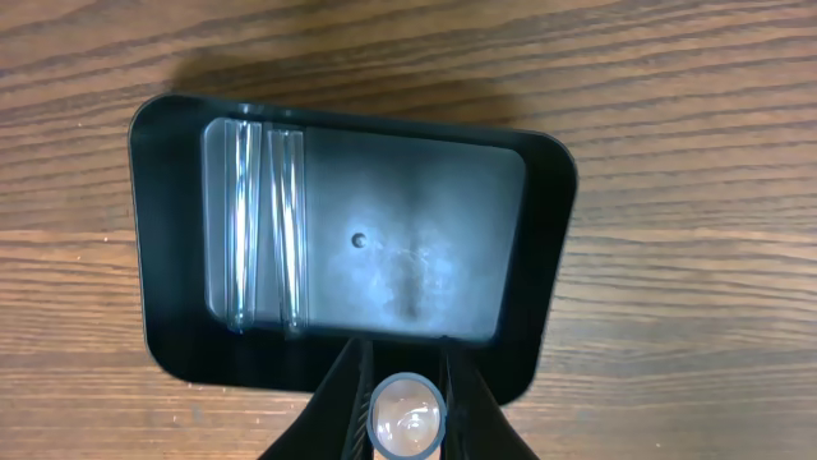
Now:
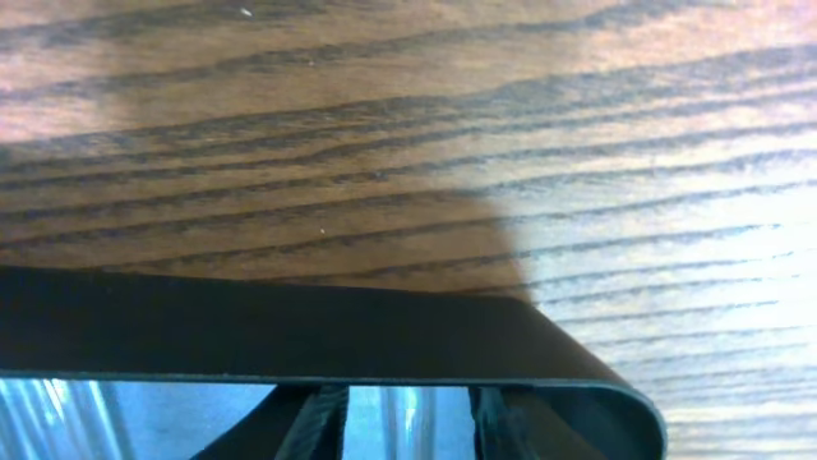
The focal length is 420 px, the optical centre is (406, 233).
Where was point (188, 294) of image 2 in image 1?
[356, 125]
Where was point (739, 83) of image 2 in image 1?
[636, 15]
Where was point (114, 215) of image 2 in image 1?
[319, 94]
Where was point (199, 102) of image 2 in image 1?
[363, 37]
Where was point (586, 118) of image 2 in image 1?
[552, 38]
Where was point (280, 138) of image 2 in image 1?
[398, 53]
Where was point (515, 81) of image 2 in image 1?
[513, 20]
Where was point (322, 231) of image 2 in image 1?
[417, 102]
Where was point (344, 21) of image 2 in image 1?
out of view
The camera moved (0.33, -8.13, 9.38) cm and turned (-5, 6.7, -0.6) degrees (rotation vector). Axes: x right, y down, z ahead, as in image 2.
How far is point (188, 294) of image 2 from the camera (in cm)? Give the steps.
In image 1: (356, 125)
Lens distortion: small
Corrected for the turn = (356, 125) rotated by (5, -6.7, 0.6) degrees = (305, 81)
Disparity in y = 81 - 294 = -213 px
Pixels from centre = 81 - 233 = -152 px
Depth = (focal length * move down - pixels from centre * move ahead) / disparity = (420 * (-8.13) - (-152) * 9.38) / (-213) = (-3414.6 - (-1425.76)) / (-213) = -1988.84 / (-213) = 9.3 cm
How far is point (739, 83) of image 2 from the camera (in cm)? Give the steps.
In image 1: (636, 15)
Lens distortion: small
Corrected for the turn = (636, 15) rotated by (5, -6.7, 0.6) degrees = (587, -18)
Disparity in x = 587 - 739 = -152 px
Pixels from centre = 587 - 406 = 181 px
Depth = (focal length * move right - pixels from centre * move ahead) / disparity = (420 * 0.33 - 181 * 9.38) / (-152) = (138.6 - 1697.78) / (-152) = -1559.18 / (-152) = 10.3 cm
